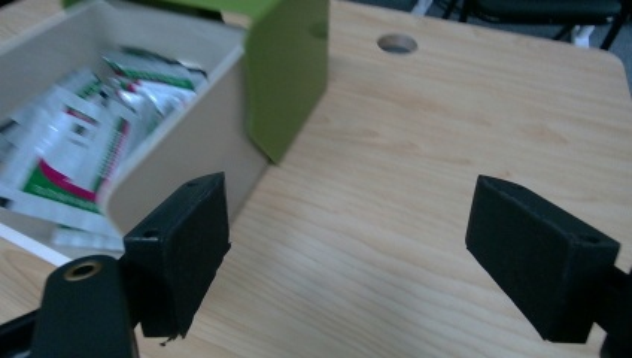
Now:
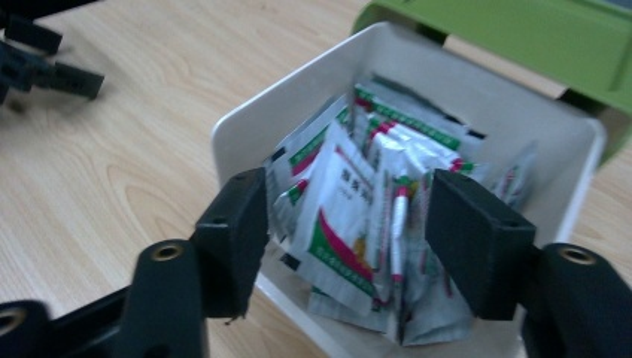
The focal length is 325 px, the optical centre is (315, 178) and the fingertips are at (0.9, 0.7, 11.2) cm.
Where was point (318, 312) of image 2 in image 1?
[69, 244]
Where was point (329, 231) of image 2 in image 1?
[53, 173]
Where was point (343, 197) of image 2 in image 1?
[76, 146]
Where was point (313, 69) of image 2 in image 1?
[34, 48]
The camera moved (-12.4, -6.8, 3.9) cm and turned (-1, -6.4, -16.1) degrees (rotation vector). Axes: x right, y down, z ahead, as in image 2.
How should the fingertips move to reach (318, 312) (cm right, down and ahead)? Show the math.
Match in image 1: (69, 244)
Lens distortion: small
With the camera's turn undone = (69, 244) rotated by (1, 6.4, 16.1) degrees = (115, 173)
Shift in x = 115 - 318 = -203 px
Pixels from centre = 115 - 315 = -200 px
Depth = (focal length * move right - pixels from centre * move ahead) / shift = (325 * (-12.4) - (-200) * 3.9) / (-203) = (-4030 - (-780)) / (-203) = -3250 / (-203) = 16.0 cm
Right of the camera = (x - centre x) * depth / focal length = (318 - 315) * 16.0 / 325 = 0.1 cm
Down from the camera = (y - centre y) * depth / focal length = (312 - 178) * 16.0 / 325 = 6.6 cm
Offset = (right, down, depth) - fingertips = (0.1, 6.6, 16.0) - (0.9, 0.7, 11.2) = (-0.8, 5.9, 4.8) cm
Between the fingers? no
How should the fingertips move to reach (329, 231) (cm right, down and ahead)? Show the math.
Match in image 1: (53, 173)
Lens distortion: small
With the camera's turn undone = (53, 173) rotated by (1, 6.4, 16.1) degrees = (119, 106)
Shift in x = 119 - 329 = -210 px
Pixels from centre = 119 - 315 = -196 px
Depth = (focal length * move right - pixels from centre * move ahead) / shift = (325 * (-12.4) - (-196) * 3.9) / (-210) = (-4030 - (-764.4)) / (-210) = -3265.6 / (-210) = 15.6 cm
Right of the camera = (x - centre x) * depth / focal length = (329 - 315) * 15.6 / 325 = 0.7 cm
Down from the camera = (y - centre y) * depth / focal length = (231 - 178) * 15.6 / 325 = 2.5 cm
Offset = (right, down, depth) - fingertips = (0.7, 2.5, 15.6) - (0.9, 0.7, 11.2) = (-0.2, 1.8, 4.4) cm
Between the fingers? no
